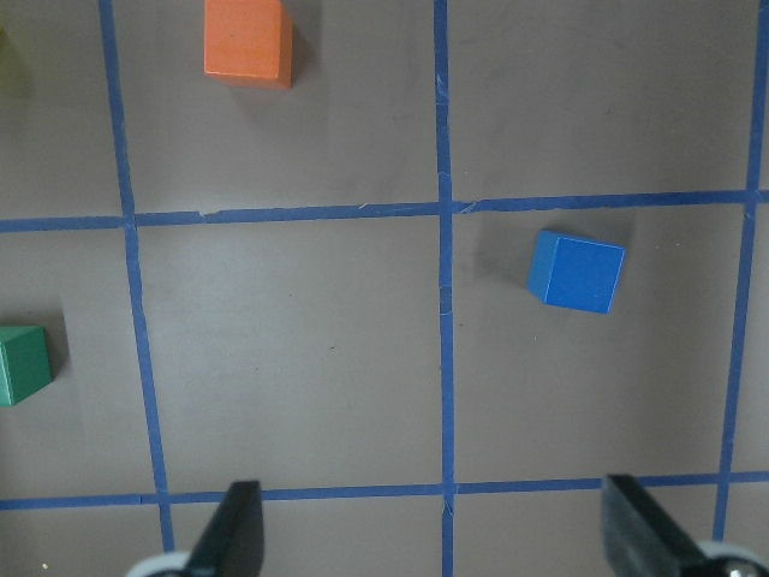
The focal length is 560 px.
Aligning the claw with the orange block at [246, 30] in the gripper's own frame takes 4.1 in left and 8.1 in up.
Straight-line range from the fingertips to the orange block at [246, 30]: 12.6 in.
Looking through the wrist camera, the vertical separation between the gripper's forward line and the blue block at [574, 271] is 1.9 in up.
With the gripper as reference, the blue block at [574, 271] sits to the right.
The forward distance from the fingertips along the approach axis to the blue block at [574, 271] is 9.3 in.
